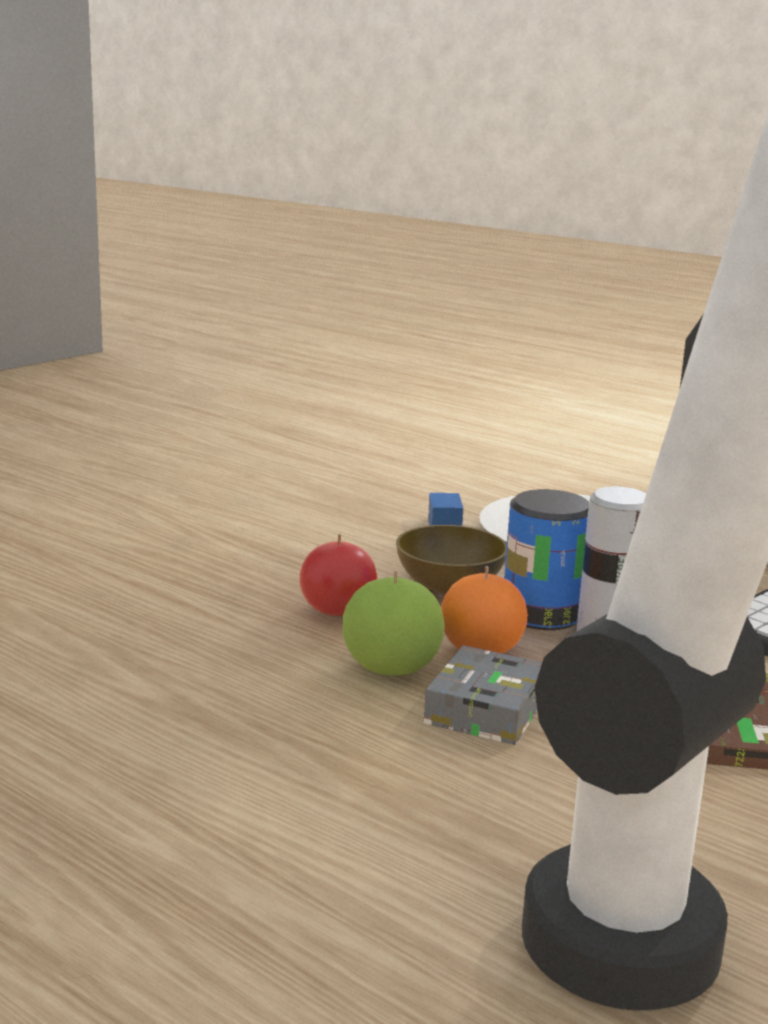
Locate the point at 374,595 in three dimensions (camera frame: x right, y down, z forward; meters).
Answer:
(-0.008, 0.066, 0.982)

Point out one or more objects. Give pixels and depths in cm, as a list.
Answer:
- block [445, 509]: 130.6 cm
- can [547, 555]: 107.2 cm

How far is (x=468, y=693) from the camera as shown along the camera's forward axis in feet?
3.026

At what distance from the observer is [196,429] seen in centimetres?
165.6

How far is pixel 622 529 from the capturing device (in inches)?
40.30

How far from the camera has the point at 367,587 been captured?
3.268 ft

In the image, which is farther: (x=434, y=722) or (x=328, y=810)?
(x=434, y=722)

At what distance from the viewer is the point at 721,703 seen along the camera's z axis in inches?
24.36

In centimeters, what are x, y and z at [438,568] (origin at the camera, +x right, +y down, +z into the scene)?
(5.0, 5.1, 113.0)

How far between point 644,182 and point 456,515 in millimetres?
2511

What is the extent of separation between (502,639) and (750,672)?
15.18 inches

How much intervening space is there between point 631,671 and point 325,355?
5.107ft

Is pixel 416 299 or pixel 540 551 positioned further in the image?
pixel 416 299

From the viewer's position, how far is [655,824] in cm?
64.1

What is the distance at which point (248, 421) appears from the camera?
170.2 centimetres

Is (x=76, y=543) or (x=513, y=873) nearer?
(x=513, y=873)

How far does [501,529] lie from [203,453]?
44.1 centimetres

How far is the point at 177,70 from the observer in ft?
15.007
